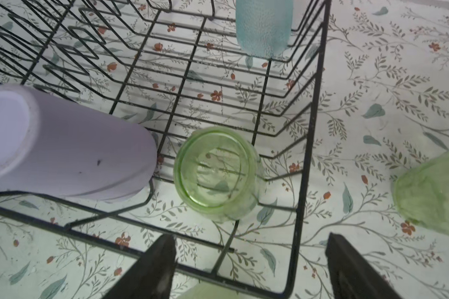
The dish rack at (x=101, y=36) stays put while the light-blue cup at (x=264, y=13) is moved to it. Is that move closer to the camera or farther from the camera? farther
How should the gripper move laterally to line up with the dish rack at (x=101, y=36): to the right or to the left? left
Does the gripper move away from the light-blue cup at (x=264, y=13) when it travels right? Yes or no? no
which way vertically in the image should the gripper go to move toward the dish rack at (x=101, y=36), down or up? up
